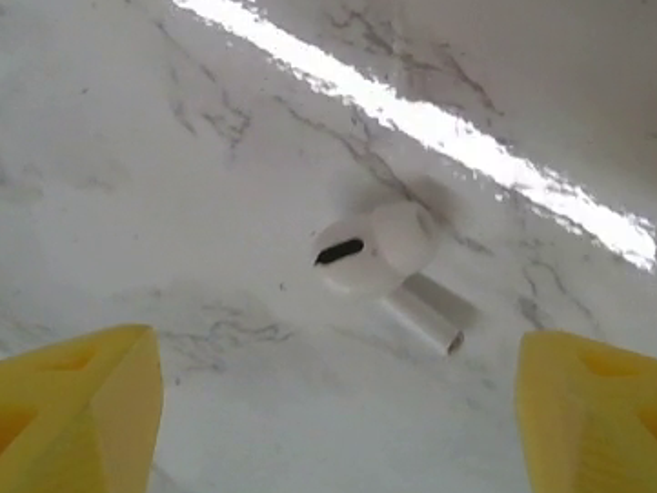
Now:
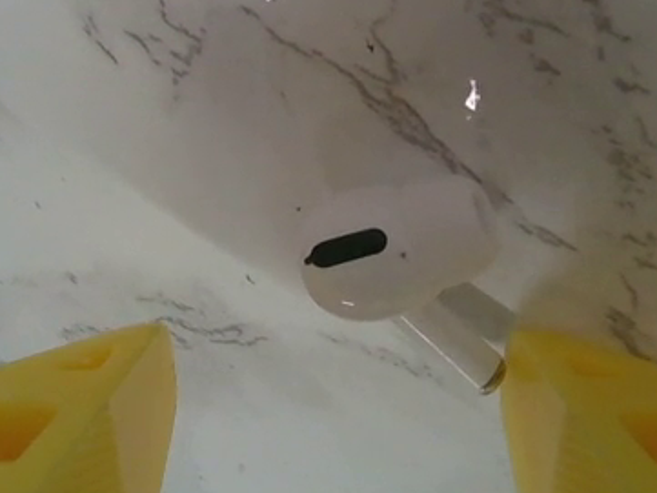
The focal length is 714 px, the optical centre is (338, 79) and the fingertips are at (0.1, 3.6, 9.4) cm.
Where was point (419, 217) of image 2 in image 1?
[383, 226]
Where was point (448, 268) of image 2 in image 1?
[405, 262]
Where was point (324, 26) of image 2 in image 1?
[326, 108]
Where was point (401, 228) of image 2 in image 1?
[372, 234]
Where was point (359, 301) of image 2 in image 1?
[349, 288]
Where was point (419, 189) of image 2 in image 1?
[383, 209]
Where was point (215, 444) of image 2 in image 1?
[258, 430]
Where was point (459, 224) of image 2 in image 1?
[409, 231]
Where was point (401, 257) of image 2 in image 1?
[373, 254]
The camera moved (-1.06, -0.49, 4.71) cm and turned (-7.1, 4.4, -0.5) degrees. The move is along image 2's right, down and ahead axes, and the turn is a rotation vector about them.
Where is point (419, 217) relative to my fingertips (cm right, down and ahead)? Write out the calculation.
Same point in image 1: (383, 226)
Lens distortion: small
With the camera's turn undone = (383, 226) rotated by (7.1, -4.4, 0.5) degrees = (327, 136)
Parallax in x = 327 − 419 = -92 px
Pixels from centre = 327 − 338 = -11 px
Depth = (focal length × move right − pixels from centre × move ahead) / parallax = (714 × (-1.06) − (-11) × 4.71) / (-92) = (-756.84 − (-51.81)) / (-92) = -705.03 / (-92) = 7.7 cm
Right of the camera = (x − centre x) × depth / focal length = (419 − 338) × 7.7 / 714 = 0.9 cm
Down from the camera = (y − centre y) × depth / focal length = (217 − 79) × 7.7 / 714 = 1.5 cm
Offset = (right, down, depth) − fingertips = (0.9, 1.5, 7.7) − (0.1, 3.6, 9.4) = (0.8, -2.1, -1.7) cm
Between the fingers? no
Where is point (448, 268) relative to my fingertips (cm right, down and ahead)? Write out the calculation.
Same point in image 1: (405, 262)
Lens distortion: small
With the camera's turn undone = (405, 262) rotated by (7.1, -4.4, 0.5) degrees = (348, 170)
Parallax in x = 348 − 448 = -100 px
Pixels from centre = 348 − 338 = 10 px
Depth = (focal length × move right − pixels from centre × move ahead) / parallax = (714 × (-1.06) − 10 × 4.71) / (-100) = (-756.84 − 47.1) / (-100) = -803.94 / (-100) = 8.0 cm
Right of the camera = (x − centre x) × depth / focal length = (448 − 338) × 8.0 / 714 = 1.2 cm
Down from the camera = (y − centre y) × depth / focal length = (268 − 79) × 8.0 / 714 = 2.1 cm
Offset = (right, down, depth) − fingertips = (1.2, 2.1, 8.0) − (0.1, 3.6, 9.4) = (1.1, -1.5, -1.4) cm
Between the fingers? no
